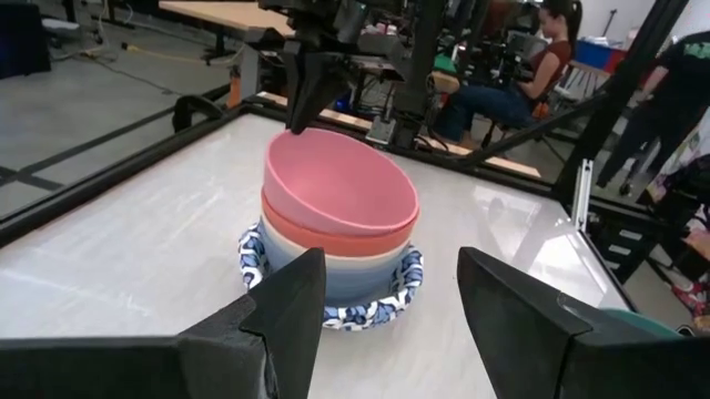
Prompt: In the photo, compared with the blue-patterned bowl at (358,317), is the orange bowl at (344,245) down or up?
Response: up

Prompt: Vertically in the frame, which direction is the pink bowl at (338,188) from the blue-patterned bowl at (358,317): down or up?
Response: up

Prompt: Horizontally, does moving the gripper right lead toward the blue-patterned bowl at (358,317)? (yes/no)
Response: no

Prompt: Hey, if I nudge the gripper 10 inches forward, are the fingertips going to end up past the orange bowl at (344,245)? (yes/no)
Response: yes

Prompt: Would a 10 inches forward shift leave the gripper's fingertips beyond the blue-patterned bowl at (358,317)? (yes/no)
Response: yes

